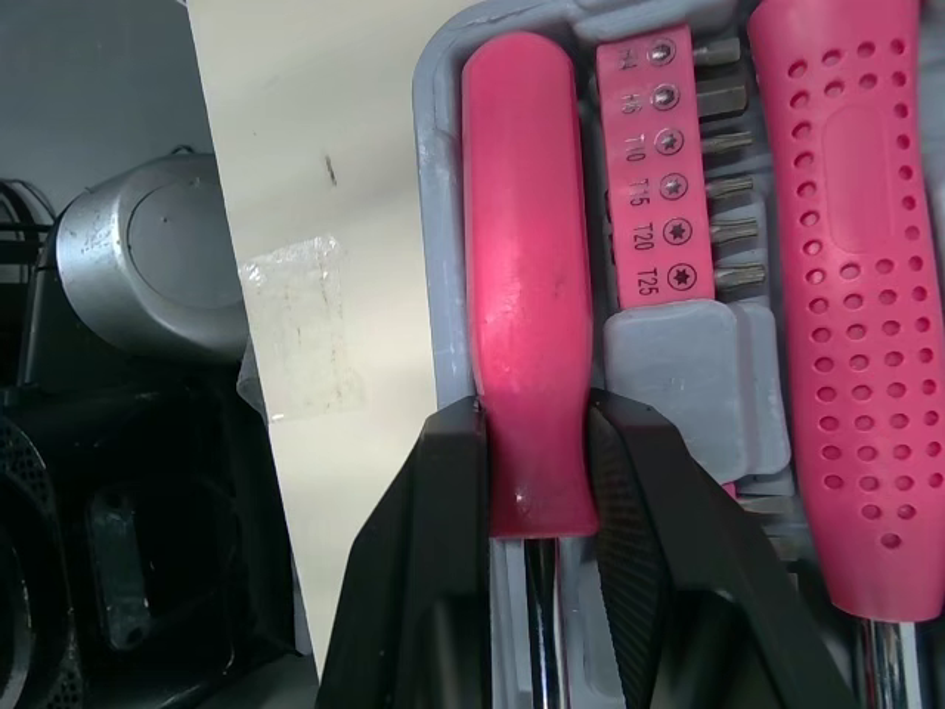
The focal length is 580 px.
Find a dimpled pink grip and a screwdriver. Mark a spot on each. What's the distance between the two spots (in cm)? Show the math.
Dimpled pink grip: at (848, 294), depth ≈ 8.8 cm
Screwdriver: at (526, 265), depth ≈ 9.1 cm
Difference across the image ≈ 4.9 cm
Depth difference = 9.1 − 8.8 = 0.3 cm
Distance = √(difference across the image² + depth difference²) = √(4.9² + 0.3²) = 4.9 cm
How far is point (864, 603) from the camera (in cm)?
9.2
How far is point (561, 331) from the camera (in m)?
0.091
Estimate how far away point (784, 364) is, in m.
0.099
